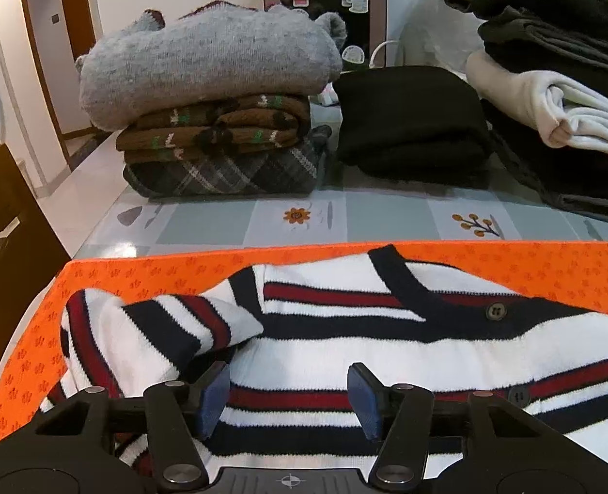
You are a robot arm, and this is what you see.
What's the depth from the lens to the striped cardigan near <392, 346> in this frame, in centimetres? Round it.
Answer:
Approx. 24 cm.
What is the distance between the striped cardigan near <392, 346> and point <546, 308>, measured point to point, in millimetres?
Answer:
Approx. 130 mm.
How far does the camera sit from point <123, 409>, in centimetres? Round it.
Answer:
Approx. 8 cm.
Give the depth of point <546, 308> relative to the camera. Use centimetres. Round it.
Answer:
Approx. 23 cm.
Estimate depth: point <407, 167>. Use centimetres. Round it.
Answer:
Approx. 40 cm.
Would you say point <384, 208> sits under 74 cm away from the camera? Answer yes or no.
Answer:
Yes.
